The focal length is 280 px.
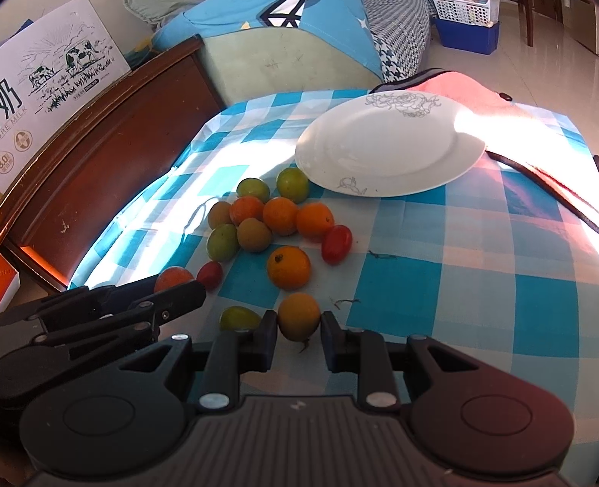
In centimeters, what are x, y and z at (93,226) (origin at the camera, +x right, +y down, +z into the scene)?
(-29.2, -2.6, 32.6)

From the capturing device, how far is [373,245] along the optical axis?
0.21 metres

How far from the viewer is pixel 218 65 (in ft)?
1.47

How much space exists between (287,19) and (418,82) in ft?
0.72

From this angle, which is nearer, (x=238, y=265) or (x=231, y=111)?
(x=238, y=265)

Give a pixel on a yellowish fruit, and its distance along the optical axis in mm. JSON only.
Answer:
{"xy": [299, 317], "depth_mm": 132}

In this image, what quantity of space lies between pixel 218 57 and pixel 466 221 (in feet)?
1.63

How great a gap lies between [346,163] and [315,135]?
6.8 centimetres

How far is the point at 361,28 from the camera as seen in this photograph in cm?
32.3

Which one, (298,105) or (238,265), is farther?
(298,105)

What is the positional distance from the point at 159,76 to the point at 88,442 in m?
0.50

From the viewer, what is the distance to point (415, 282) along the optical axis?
0.584 ft

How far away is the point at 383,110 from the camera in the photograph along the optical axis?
313 mm

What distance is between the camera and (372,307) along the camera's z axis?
178mm

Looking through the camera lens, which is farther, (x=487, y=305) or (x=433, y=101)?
(x=433, y=101)

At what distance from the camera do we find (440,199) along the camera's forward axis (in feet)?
0.70

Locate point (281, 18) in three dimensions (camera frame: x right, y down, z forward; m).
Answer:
(-0.026, -0.347, 0.337)

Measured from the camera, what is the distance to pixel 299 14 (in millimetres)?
323
